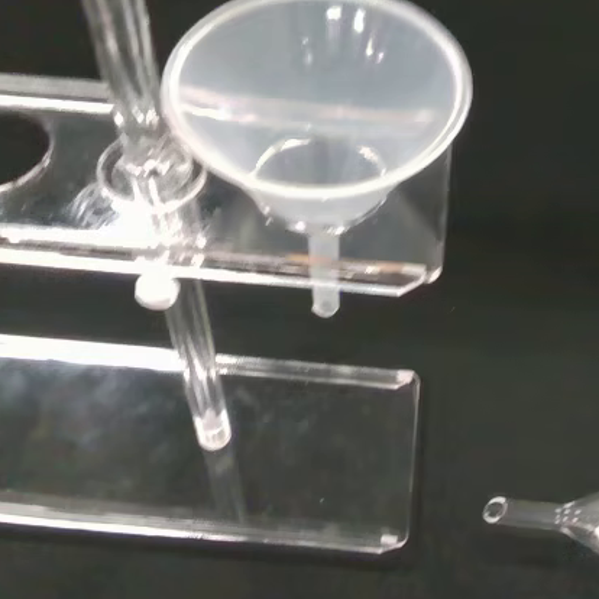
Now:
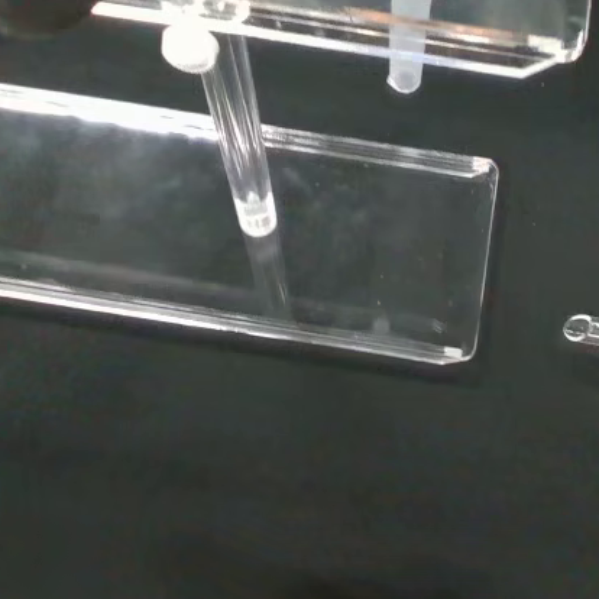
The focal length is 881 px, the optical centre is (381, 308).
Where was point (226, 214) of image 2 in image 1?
[187, 433]
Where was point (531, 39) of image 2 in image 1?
[405, 266]
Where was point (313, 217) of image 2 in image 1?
[262, 430]
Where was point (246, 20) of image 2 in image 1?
[200, 267]
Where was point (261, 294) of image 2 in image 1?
[218, 501]
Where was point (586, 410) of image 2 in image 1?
[510, 584]
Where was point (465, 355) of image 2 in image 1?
[399, 542]
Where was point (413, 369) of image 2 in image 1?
[354, 558]
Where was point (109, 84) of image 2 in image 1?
[87, 332]
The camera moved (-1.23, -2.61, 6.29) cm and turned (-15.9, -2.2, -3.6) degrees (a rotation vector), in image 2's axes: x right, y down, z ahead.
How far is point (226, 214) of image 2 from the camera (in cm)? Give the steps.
In image 1: (187, 433)
Lens distortion: small
With the camera's turn undone = (187, 433) rotated by (15.9, 2.2, 3.6) degrees = (222, 176)
Shift in y = 176 - 214 = -38 px
Pixels from centre = 176 - 308 = -132 px
Depth = (focal length * move down - pixels from centre * move ahead) / shift = (881 * (-2.61) - (-132) * 6.29) / (-38) = (-2299.41 - (-830.28)) / (-38) = -1469.13 / (-38) = 38.7 cm
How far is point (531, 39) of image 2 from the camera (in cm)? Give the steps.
In image 1: (405, 266)
Lens distortion: small
With the camera's turn undone = (405, 266) rotated by (15.9, 2.2, 3.6) degrees = (452, 14)
Shift in x = 452 - 531 = -79 px
Pixels from centre = 452 - 381 = 71 px
Depth = (focal length * move right - pixels from centre * move ahead) / shift = (881 * (-1.23) - 71 * 6.29) / (-79) = (-1083.63 - 446.59) / (-79) = -1530.22 / (-79) = 19.4 cm
